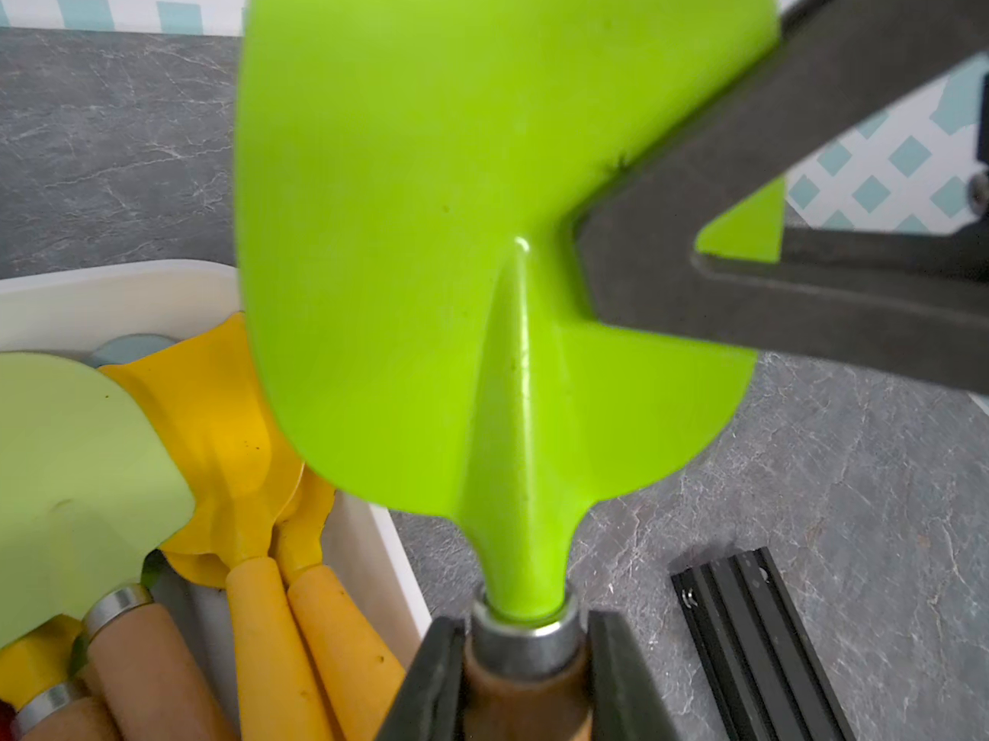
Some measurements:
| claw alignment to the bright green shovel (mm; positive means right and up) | -5, +90 |
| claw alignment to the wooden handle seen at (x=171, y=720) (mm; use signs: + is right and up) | -107, -74 |
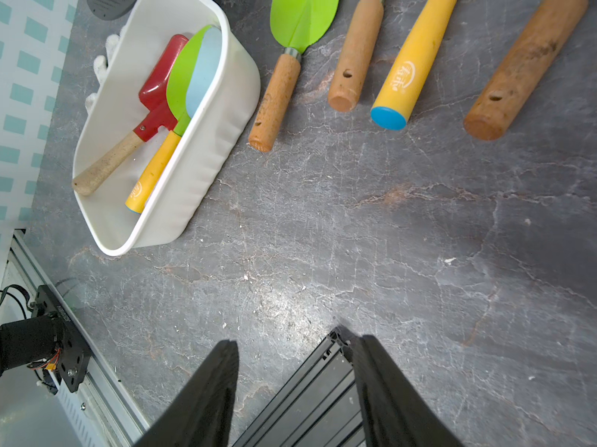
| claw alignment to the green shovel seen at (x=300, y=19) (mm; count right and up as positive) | +1, +137 |
